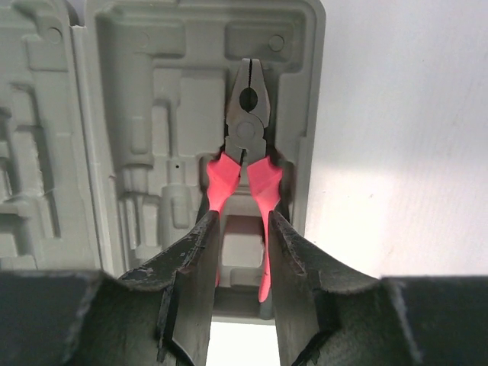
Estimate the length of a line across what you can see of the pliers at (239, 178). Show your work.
True size ≈ 4.3 cm
Opposite edges: (207, 175), (279, 183)
Size in the image = √((279 − 207)² + (183 − 175)²) = 72 px
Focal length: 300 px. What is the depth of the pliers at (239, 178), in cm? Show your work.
Depth = focal length × true size ÷ size in the image = 300 × 4.3 ÷ 72 = 17.9 cm
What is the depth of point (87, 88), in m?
0.173
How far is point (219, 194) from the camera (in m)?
0.179
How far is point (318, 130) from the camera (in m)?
0.184
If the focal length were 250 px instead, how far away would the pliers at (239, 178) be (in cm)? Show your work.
Depth = focal length × true size ÷ size in the image = 250 × 4.3 ÷ 72 = 14.9 cm
